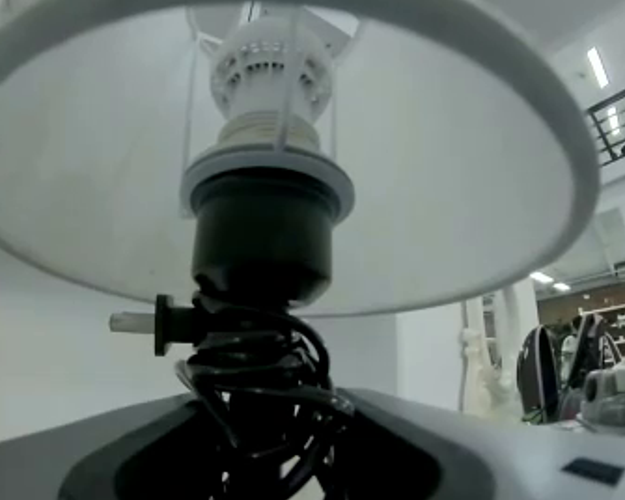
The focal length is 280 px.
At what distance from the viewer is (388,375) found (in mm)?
418

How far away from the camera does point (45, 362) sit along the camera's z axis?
1.047 feet

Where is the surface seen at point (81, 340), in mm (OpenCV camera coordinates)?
(-380, 154, 364)

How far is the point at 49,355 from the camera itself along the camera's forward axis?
1.069 feet

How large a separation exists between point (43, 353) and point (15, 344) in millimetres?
52

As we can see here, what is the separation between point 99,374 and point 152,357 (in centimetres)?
9.5

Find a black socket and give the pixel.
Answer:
(265, 234)

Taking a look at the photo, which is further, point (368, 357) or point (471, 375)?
point (471, 375)

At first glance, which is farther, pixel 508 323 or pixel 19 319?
pixel 508 323

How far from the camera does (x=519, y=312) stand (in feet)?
4.27

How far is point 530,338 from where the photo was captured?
3.075ft

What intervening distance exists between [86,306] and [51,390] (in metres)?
0.16

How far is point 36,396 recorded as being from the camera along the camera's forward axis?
0.29 metres

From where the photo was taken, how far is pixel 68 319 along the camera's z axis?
35.9 cm

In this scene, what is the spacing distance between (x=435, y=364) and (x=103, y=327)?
926 millimetres

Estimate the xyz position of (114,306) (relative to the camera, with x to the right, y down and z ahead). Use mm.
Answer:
(-338, 101, 410)

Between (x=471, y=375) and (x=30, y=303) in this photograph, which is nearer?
(x=30, y=303)

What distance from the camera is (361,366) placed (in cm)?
46.7
